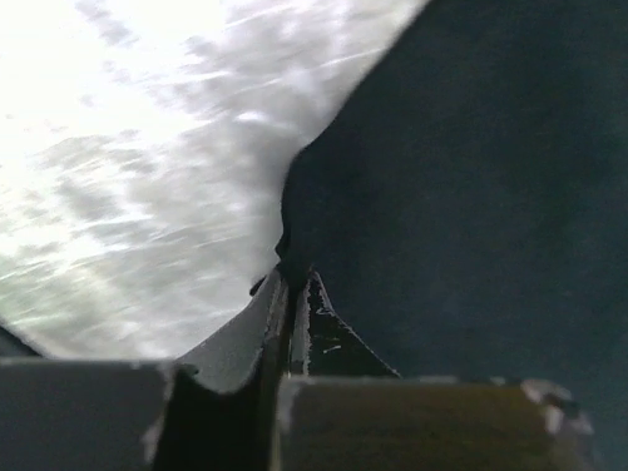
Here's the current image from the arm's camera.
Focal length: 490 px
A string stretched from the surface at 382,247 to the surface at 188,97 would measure 0.069 metres.
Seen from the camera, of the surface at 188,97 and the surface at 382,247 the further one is the surface at 382,247.
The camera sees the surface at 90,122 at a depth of 0.125 metres.
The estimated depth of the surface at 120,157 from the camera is 0.130 metres.
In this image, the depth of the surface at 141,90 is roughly 0.121 metres.
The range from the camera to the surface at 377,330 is 0.164 metres.
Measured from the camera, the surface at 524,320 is 0.163 metres away.
